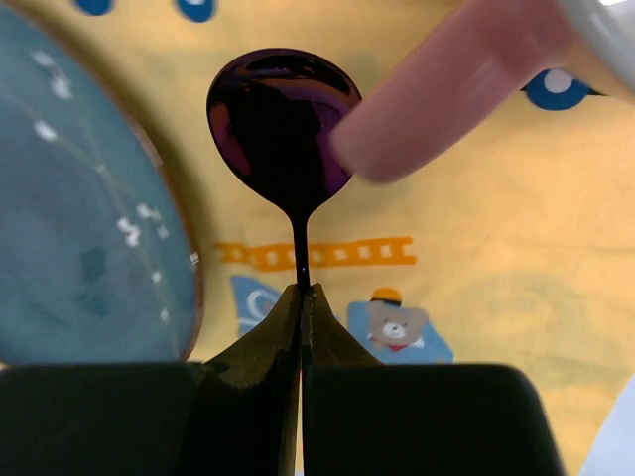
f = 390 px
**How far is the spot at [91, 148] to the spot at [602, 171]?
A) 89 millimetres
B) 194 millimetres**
B)

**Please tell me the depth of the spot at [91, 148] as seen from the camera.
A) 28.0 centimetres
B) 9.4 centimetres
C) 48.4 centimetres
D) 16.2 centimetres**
D)

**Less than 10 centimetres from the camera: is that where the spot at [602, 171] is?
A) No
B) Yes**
A)

